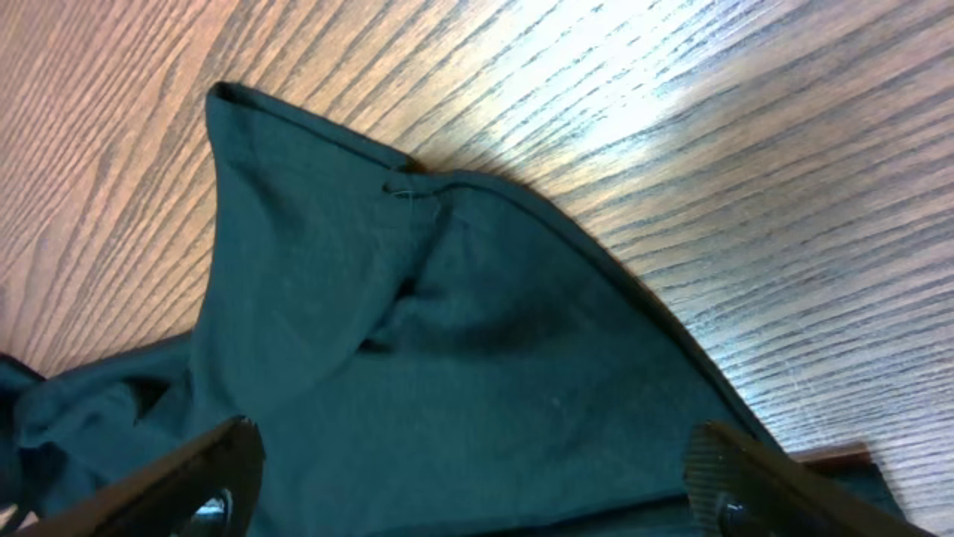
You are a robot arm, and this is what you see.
[request] Am I, at my fingertips, closer than 60 millimetres to the black T-shirt @ (x=446, y=390)?
A) No B) Yes
[reply] A
